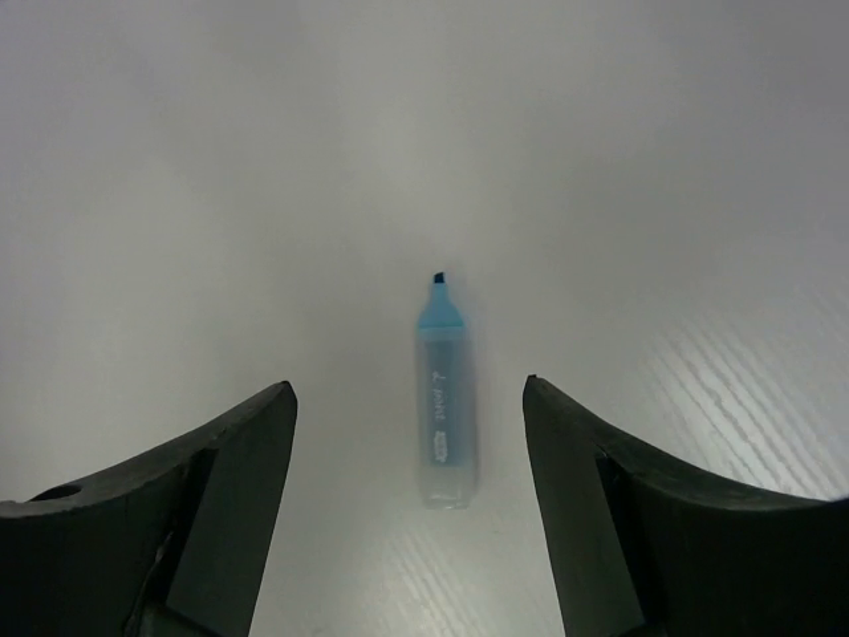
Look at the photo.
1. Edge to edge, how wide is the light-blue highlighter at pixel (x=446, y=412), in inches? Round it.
1 in.
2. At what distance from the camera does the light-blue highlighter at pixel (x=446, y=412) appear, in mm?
229 mm.
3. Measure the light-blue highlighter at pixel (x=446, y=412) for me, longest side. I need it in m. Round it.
0.11 m.
